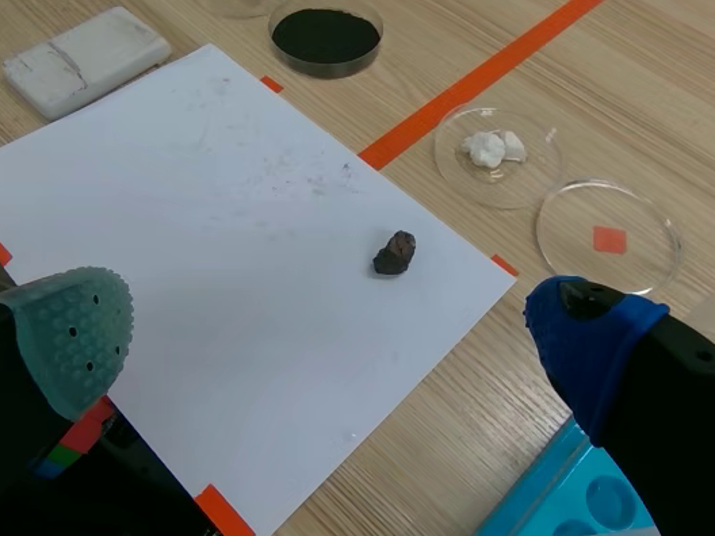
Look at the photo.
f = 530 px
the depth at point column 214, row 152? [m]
0.37 m or so.
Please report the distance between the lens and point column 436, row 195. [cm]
Approximately 35 cm.
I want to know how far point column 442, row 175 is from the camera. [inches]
It's about 14 in away.
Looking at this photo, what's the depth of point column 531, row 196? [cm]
Maybe 35 cm.
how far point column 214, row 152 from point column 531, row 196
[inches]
Looks like 9 in.
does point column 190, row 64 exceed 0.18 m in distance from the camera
Yes.
